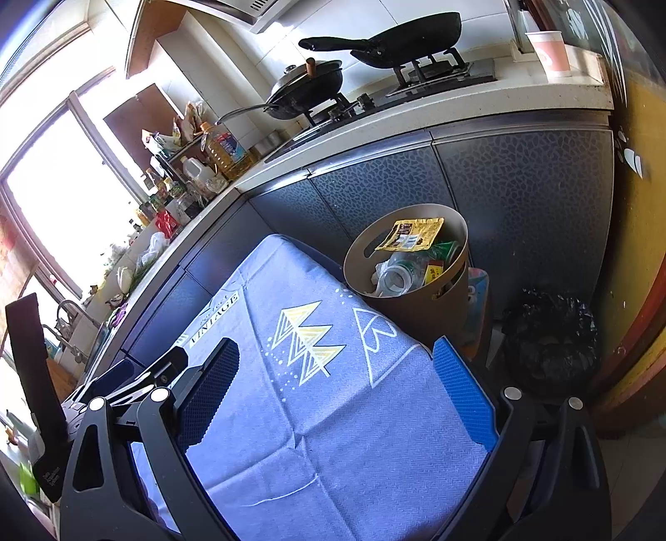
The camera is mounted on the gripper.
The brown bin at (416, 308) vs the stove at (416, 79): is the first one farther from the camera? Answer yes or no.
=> no
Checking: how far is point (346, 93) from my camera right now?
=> approximately 90.8 centimeters
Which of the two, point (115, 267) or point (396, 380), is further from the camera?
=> point (115, 267)
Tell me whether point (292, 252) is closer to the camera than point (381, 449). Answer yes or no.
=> no
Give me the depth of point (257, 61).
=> approximately 91.9 centimeters
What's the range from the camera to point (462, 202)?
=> approximately 48.6 centimeters
